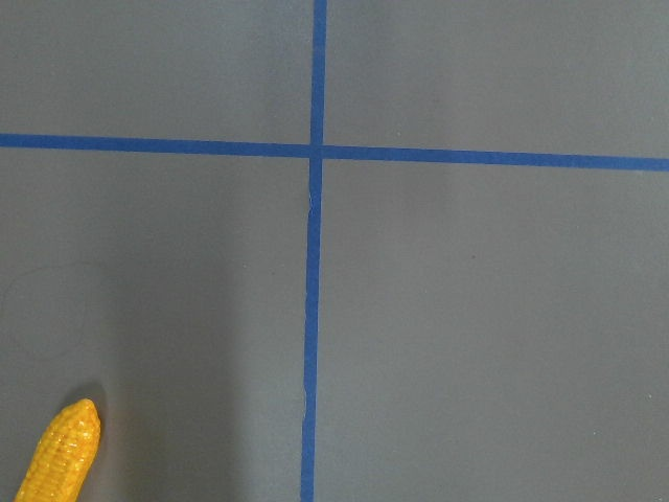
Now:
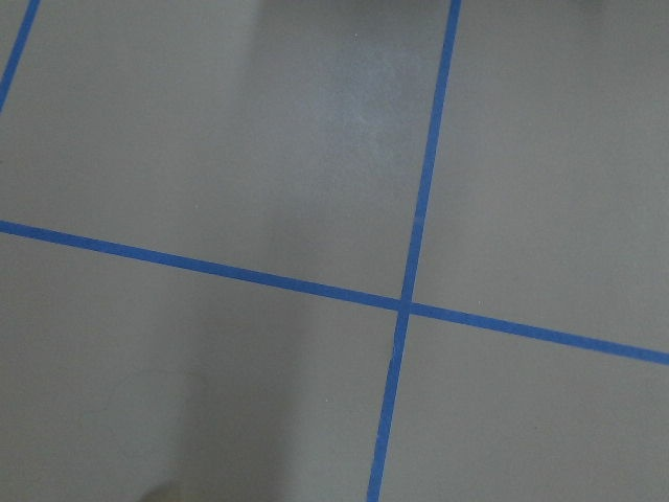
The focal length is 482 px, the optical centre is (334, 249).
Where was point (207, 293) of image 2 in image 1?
[88, 172]
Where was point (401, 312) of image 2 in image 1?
[313, 158]
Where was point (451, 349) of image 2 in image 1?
[373, 190]
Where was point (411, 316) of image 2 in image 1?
[324, 161]
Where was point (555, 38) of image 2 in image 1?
out of view
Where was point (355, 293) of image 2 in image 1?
[258, 145]
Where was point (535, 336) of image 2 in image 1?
[464, 161]
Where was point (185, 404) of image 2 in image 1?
[90, 296]
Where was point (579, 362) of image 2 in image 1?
[514, 181]
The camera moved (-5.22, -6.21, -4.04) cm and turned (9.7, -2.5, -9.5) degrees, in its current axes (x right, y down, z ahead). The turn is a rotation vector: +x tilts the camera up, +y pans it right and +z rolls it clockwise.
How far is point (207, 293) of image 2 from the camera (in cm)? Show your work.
Same point in image 1: (88, 172)
Lens distortion: small
With the camera's turn undone = (88, 172) rotated by (-9.7, 2.5, 9.5) degrees = (127, 218)
Parallax in x = 127 - 207 = -80 px
Pixels from centre = 127 - 334 = -207 px
Depth = (focal length * move right - pixels from centre * move ahead) / parallax = (482 * (-5.22) - (-207) * (-4.04)) / (-80) = (-2516.04 - 836.28) / (-80) = -3352.32 / (-80) = 41.9 cm
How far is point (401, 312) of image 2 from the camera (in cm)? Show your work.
Same point in image 1: (313, 158)
Lens distortion: small
With the camera's turn undone = (313, 158) rotated by (-9.7, 2.5, 9.5) degrees = (343, 240)
Parallax in y = 240 - 312 = -72 px
Pixels from centre = 240 - 249 = -9 px
Depth = (focal length * move down - pixels from centre * move ahead) / parallax = (482 * (-6.21) - (-9) * (-4.04)) / (-72) = (-2993.22 - 36.36) / (-72) = -3029.58 / (-72) = 42.1 cm
